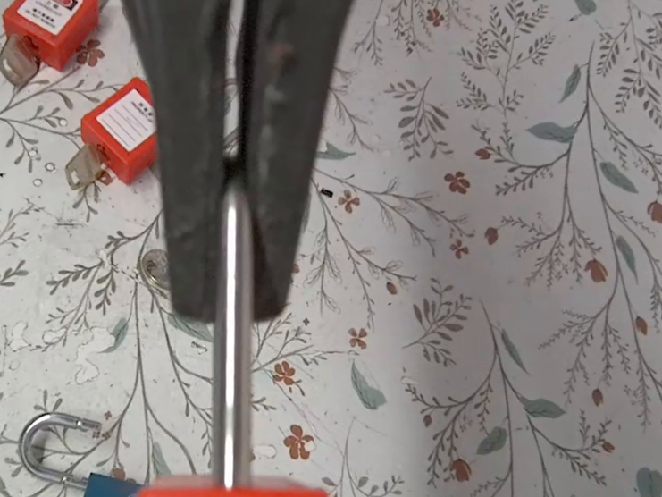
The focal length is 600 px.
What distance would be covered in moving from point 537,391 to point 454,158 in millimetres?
150

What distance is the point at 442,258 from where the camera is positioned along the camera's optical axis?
15.52 inches

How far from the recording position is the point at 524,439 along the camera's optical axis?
0.365 m

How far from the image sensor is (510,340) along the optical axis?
1.273ft

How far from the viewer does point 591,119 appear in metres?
0.484

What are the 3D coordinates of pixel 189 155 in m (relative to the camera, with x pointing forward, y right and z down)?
(0.072, -0.017, -0.011)

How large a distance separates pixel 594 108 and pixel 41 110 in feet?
1.272

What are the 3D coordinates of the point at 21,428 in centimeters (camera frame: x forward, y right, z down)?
(26.2, -14.8, 8.0)

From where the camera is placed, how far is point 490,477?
34.8cm

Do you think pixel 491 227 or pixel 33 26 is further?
pixel 491 227

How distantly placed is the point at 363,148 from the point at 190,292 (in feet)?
1.113

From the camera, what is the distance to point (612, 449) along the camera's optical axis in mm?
382

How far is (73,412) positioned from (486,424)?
231mm

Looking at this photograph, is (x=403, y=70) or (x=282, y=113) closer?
(x=282, y=113)

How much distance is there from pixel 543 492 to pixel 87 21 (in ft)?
1.222

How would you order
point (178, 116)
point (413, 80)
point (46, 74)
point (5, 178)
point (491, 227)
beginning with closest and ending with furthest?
point (178, 116)
point (5, 178)
point (46, 74)
point (491, 227)
point (413, 80)

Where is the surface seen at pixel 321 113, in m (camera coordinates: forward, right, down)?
(0.075, -0.002, -0.015)

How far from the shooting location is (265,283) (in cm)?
7.8

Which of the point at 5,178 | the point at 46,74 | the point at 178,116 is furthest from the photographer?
the point at 46,74

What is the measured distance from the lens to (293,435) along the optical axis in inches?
12.52

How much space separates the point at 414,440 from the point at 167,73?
303 millimetres

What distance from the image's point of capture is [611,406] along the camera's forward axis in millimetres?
393

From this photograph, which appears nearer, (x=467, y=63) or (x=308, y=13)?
(x=308, y=13)
